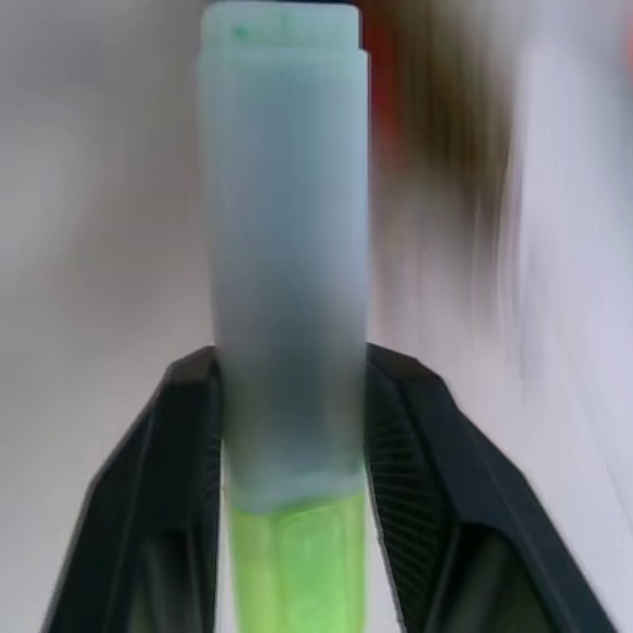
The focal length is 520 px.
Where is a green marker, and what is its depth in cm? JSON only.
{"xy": [282, 66], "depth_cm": 7.5}
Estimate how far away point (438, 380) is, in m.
0.076
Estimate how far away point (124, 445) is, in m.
0.067
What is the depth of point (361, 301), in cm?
8.7
